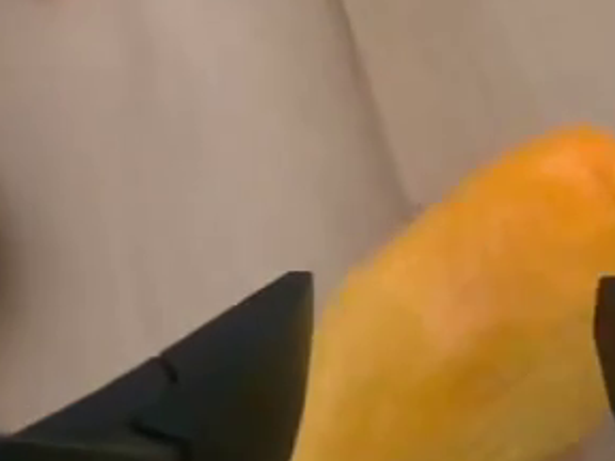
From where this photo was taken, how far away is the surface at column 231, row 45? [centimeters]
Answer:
~23.0 cm
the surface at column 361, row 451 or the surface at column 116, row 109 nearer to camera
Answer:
the surface at column 361, row 451
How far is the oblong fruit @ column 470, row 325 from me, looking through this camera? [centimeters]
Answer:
~13.0 cm
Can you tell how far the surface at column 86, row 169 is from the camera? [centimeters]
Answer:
~22.5 cm
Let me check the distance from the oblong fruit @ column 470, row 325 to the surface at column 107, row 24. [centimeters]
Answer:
~17.5 cm
